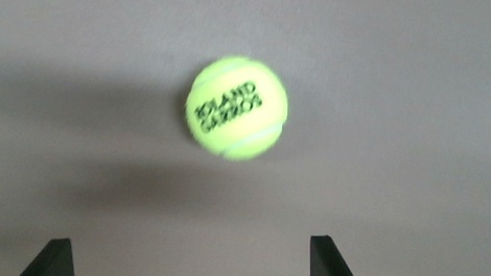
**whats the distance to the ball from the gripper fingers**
10.5cm

